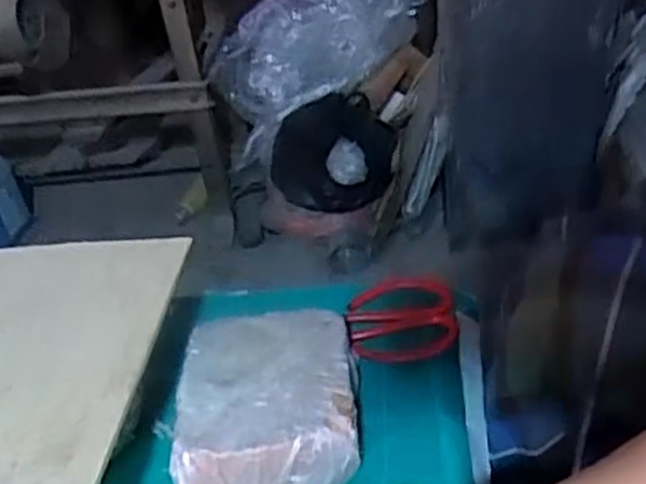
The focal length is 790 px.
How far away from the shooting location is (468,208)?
1.67 meters

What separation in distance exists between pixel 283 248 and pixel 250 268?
0.10m

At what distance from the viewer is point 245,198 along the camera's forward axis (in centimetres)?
209.1

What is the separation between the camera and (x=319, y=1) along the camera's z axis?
2114mm

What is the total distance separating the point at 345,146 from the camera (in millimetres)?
1872

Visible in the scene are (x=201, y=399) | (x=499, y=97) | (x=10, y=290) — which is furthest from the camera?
(x=499, y=97)

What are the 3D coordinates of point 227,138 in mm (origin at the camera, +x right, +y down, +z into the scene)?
(-265, -279, 2231)

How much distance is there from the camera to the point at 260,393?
0.50m

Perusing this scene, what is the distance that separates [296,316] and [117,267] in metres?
0.15

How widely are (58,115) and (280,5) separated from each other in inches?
24.93

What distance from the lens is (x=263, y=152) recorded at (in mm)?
2204

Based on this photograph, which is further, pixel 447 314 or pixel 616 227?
pixel 447 314

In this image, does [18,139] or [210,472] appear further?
[18,139]

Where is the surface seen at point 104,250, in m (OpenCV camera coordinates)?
(-0.174, 0.008, 0.632)

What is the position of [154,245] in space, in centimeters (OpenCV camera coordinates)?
(-13.0, 0.4, 61.7)

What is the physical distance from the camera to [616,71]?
1621 millimetres

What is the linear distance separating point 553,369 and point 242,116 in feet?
5.94

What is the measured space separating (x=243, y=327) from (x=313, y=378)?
85 millimetres

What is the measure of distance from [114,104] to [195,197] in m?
0.34

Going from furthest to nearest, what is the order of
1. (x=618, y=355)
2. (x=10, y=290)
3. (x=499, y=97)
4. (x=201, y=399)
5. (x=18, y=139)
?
(x=18, y=139)
(x=499, y=97)
(x=10, y=290)
(x=201, y=399)
(x=618, y=355)

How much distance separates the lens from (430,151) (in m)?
1.73

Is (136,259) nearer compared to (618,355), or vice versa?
(618,355)

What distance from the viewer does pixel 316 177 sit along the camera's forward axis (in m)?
1.85
